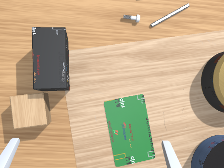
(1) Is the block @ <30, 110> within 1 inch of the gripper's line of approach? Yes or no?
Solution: No.
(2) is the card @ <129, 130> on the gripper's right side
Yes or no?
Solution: Yes.
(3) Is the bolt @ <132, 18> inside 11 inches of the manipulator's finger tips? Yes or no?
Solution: Yes.
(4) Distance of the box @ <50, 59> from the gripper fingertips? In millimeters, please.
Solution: Roughly 109 millimeters.
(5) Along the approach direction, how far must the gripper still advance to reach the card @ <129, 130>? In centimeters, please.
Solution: Roughly 9.8 centimeters.
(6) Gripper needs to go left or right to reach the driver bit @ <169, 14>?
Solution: Right.
